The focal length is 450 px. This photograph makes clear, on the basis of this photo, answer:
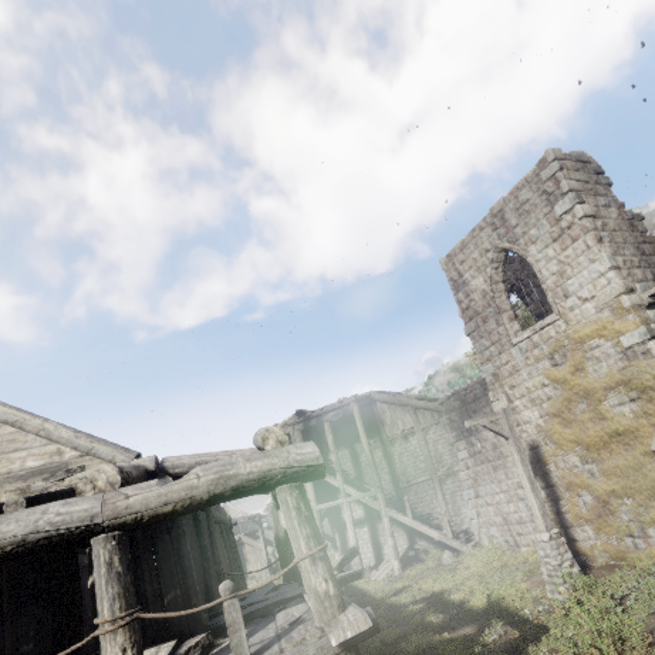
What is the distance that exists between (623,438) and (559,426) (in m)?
2.01

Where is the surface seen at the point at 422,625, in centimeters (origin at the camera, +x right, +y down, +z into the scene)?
(306, 946, 1387)

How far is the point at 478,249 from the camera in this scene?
1599cm

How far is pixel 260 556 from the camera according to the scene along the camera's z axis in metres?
37.7

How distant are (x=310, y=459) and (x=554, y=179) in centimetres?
1119

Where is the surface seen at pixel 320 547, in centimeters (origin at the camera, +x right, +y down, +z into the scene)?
(-7, 296, 602)

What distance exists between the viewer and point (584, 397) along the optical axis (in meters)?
12.4

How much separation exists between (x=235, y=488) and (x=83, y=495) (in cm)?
199

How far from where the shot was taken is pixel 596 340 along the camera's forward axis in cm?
1202

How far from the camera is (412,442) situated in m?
26.9

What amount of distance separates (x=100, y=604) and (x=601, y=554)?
510 inches

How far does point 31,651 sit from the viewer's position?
700cm

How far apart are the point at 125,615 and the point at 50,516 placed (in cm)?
160

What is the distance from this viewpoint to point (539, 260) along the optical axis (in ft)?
44.6

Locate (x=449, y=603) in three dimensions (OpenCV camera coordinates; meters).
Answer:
(4.28, 9.55, 15.11)

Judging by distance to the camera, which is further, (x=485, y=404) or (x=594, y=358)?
(x=485, y=404)

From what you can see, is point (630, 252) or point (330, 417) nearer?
point (630, 252)

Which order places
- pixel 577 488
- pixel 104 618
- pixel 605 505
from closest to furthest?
pixel 104 618 < pixel 605 505 < pixel 577 488

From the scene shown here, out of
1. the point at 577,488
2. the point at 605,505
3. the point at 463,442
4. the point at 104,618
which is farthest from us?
the point at 463,442

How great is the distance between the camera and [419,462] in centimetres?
2639

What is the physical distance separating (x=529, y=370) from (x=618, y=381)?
9.91 feet

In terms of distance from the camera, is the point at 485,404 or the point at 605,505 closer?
the point at 605,505

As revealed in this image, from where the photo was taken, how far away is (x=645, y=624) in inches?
331
